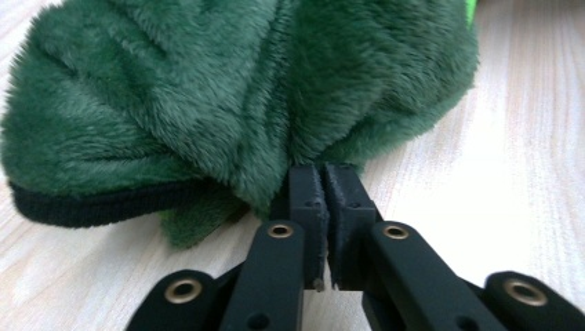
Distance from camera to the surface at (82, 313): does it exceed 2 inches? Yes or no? yes
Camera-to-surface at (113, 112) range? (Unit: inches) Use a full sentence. The surface at (113, 112) has a depth from the camera of 2.9 inches.
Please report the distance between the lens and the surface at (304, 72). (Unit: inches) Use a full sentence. The z-distance from the camera to the surface at (304, 72) is 3.5 inches.
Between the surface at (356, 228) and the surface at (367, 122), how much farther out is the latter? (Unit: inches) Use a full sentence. From the viewpoint, the surface at (367, 122) is farther than the surface at (356, 228) by approximately 0.8 inches.
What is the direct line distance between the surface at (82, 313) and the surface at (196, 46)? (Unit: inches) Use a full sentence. The estimated distance from the surface at (196, 46) to the surface at (82, 313) is 3.7 inches.
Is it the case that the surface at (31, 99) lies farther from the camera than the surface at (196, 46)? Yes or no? no
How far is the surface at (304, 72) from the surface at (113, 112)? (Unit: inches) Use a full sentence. The actual distance between the surface at (304, 72) and the surface at (113, 112) is close to 2.1 inches.
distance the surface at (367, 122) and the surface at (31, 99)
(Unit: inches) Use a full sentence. The distance of the surface at (367, 122) from the surface at (31, 99) is about 3.6 inches.
